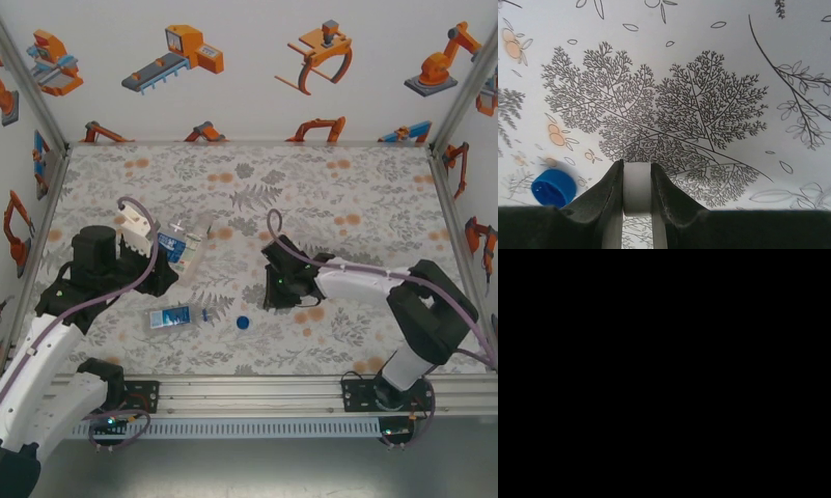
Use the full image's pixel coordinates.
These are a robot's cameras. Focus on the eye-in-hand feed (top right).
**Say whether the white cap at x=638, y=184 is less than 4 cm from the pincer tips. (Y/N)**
Y

